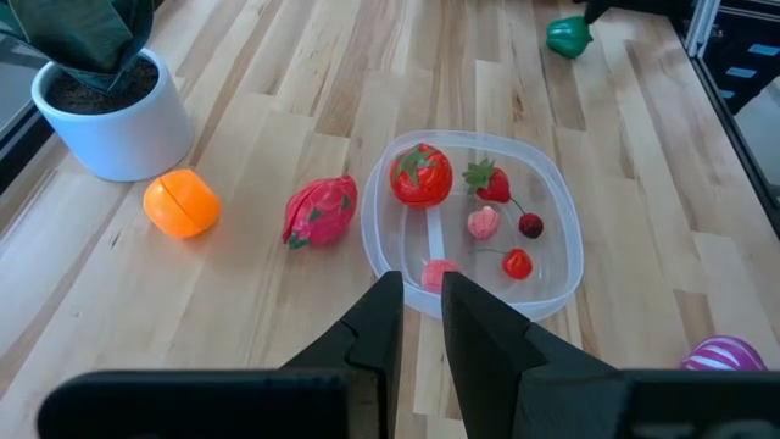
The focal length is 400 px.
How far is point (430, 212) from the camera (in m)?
0.37
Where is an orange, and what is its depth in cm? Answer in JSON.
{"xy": [183, 209], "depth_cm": 30.0}
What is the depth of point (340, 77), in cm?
46.6
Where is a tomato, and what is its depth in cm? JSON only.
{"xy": [421, 170], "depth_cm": 33.0}
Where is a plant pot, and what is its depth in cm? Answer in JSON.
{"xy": [128, 144], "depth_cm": 32.8}
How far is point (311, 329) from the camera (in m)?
0.30
